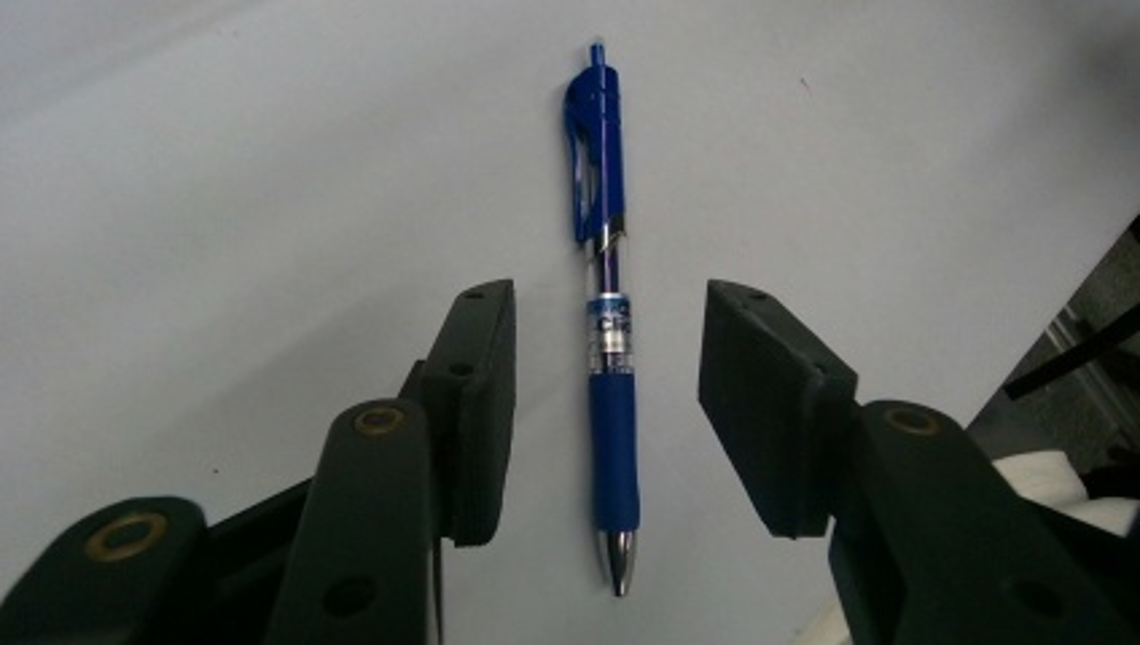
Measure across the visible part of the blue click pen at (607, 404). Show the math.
True size ≈ 14.4 cm
Endpoints: (589, 66), (618, 594)
Size in the image = √((618 − 589)² + (594 − 66)²) = 529 px
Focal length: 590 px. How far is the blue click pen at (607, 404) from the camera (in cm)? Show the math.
Depth = focal length × true size / size in the image = 590 × 14.4 / 529 = 16.1 cm
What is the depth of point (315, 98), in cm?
15.1
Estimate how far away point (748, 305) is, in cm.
9.6
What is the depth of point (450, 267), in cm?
15.4
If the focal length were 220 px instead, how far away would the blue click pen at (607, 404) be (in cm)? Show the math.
Depth = focal length × true size / size in the image = 220 × 14.4 / 529 = 6.0 cm
